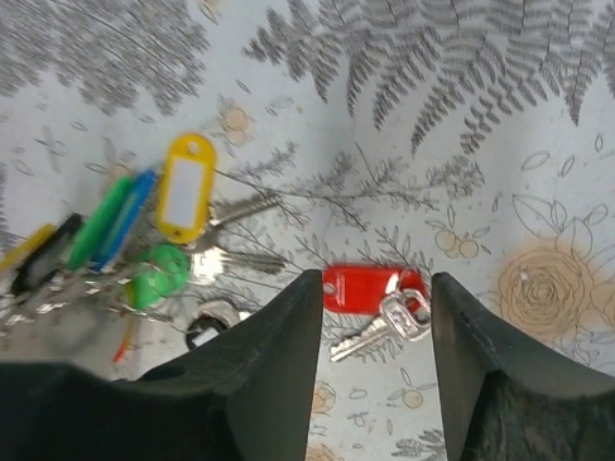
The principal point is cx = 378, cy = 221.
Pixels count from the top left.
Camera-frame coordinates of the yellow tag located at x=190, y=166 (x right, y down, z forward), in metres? -0.083, -0.024, 0.217
